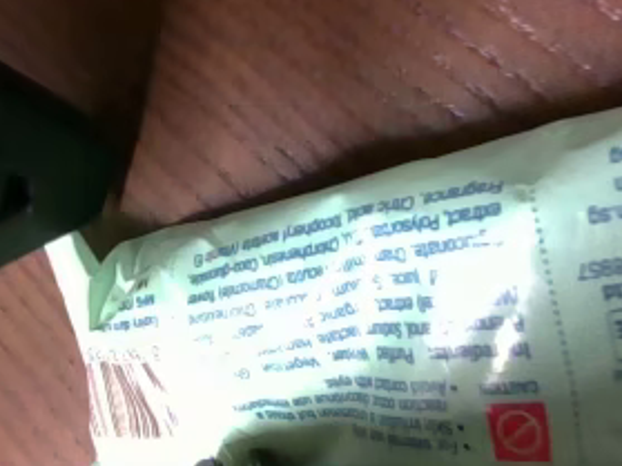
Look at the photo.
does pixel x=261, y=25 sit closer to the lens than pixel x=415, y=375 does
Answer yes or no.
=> No.
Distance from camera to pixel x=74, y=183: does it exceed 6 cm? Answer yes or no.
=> Yes.
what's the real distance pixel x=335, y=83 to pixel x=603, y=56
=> 3.1 cm.
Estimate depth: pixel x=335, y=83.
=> 9.4 cm.
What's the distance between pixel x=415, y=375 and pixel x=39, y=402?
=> 8.8 cm.
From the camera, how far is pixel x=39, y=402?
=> 13.5 cm.
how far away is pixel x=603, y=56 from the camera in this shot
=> 8.0 cm.
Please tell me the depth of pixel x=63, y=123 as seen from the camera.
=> 10.0 cm.
